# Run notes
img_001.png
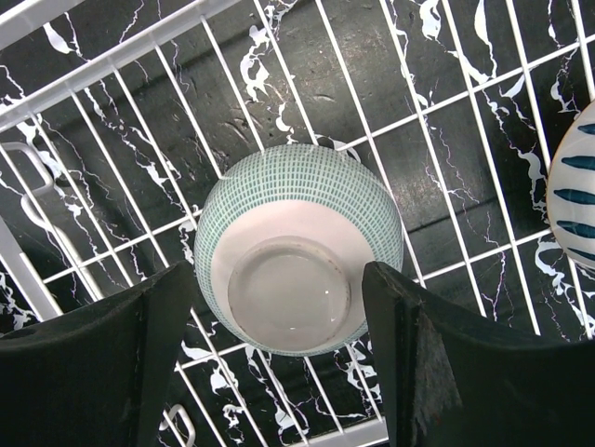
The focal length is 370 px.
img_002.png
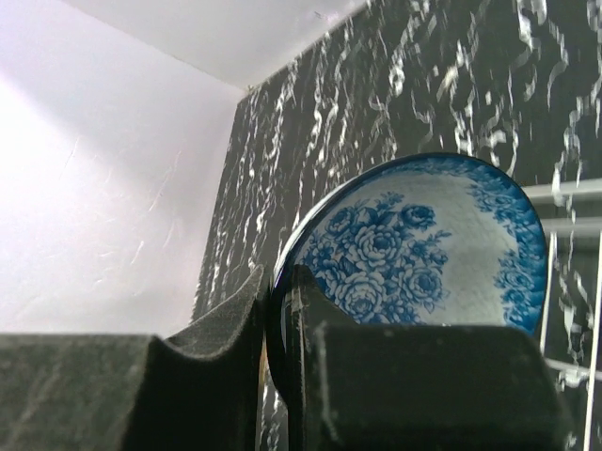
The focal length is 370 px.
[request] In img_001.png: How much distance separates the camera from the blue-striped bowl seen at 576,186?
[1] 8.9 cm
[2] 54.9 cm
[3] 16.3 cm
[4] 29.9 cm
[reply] 3
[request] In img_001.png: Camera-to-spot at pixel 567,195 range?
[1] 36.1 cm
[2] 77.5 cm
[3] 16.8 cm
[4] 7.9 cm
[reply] 3
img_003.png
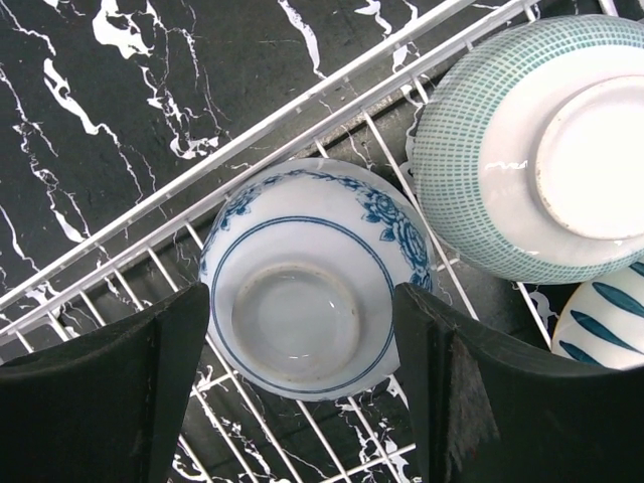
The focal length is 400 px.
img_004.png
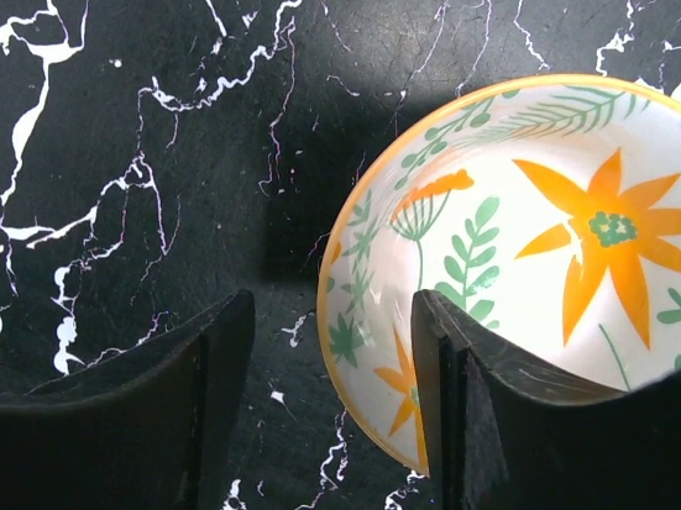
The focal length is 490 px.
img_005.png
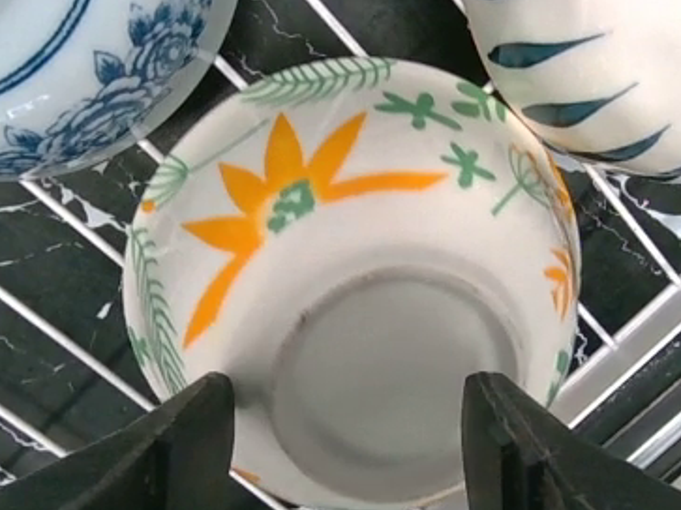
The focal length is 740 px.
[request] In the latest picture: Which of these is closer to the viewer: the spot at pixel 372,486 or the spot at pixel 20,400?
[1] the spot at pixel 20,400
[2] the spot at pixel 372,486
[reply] 2
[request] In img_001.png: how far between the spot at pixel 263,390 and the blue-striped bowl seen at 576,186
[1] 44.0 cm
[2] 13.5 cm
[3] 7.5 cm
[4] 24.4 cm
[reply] 4
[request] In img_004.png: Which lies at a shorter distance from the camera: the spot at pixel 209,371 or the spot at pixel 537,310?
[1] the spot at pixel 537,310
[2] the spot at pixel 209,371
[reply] 2
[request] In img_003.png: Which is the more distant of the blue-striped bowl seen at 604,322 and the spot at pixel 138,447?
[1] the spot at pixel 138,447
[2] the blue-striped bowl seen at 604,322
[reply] 2
